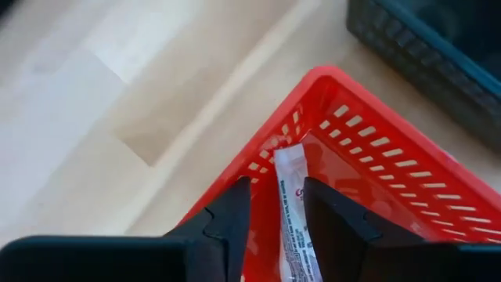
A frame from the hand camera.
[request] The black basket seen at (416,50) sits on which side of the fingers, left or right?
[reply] It's right for the black basket.
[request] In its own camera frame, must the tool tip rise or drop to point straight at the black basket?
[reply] Up.
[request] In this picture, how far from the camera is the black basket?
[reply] Approximately 0.108 metres.
